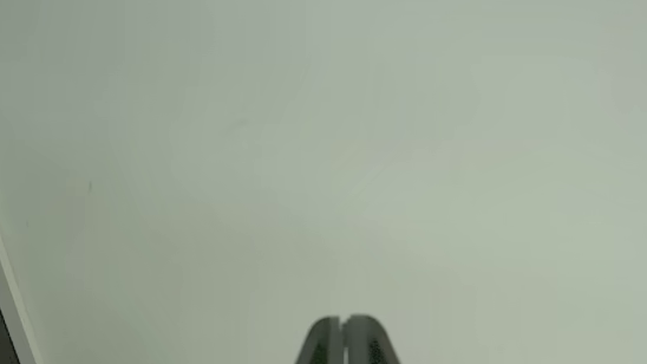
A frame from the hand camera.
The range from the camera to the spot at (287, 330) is 72.7 centimeters.
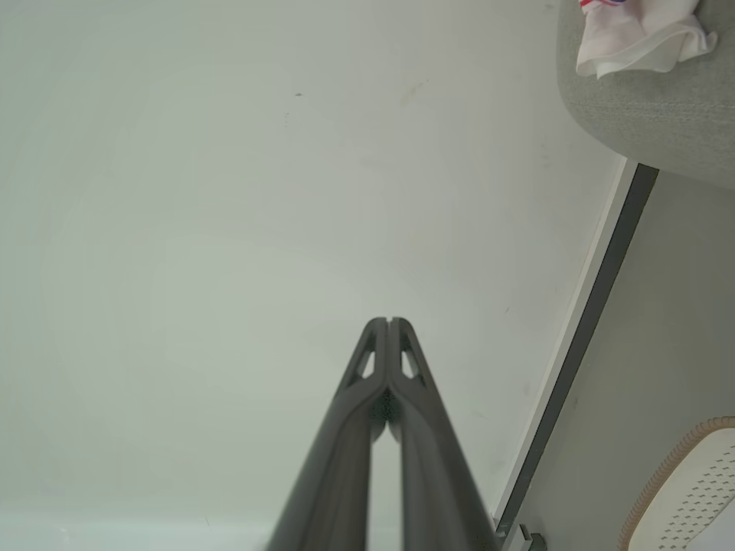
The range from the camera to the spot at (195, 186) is 61.5 centimeters.
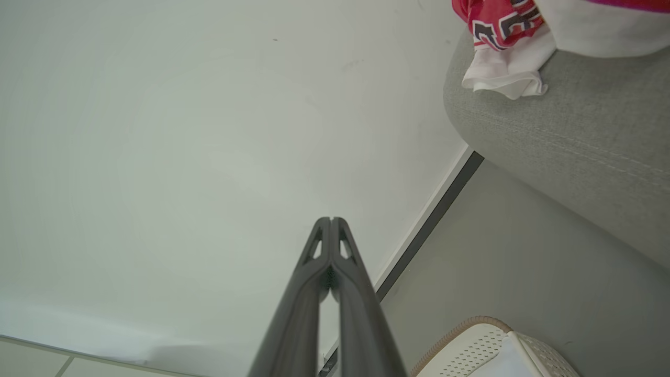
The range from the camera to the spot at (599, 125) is 16.0 centimeters.
